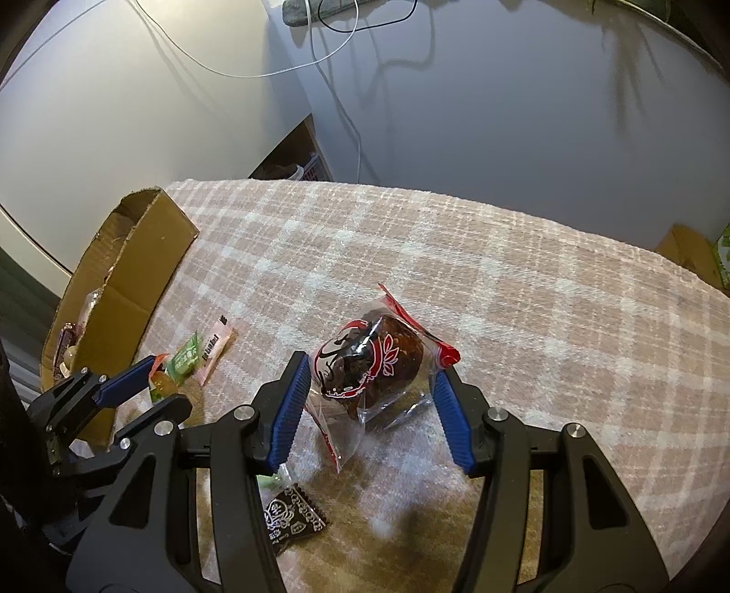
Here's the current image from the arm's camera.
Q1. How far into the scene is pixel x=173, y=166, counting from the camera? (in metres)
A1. 0.36 m

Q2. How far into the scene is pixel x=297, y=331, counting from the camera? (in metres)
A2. 0.16 m

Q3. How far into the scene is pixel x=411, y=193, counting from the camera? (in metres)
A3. 0.20 m

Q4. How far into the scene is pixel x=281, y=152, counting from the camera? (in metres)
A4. 0.68 m

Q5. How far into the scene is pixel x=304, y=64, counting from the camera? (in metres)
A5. 0.48 m

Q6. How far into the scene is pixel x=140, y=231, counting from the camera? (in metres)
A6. 0.18 m

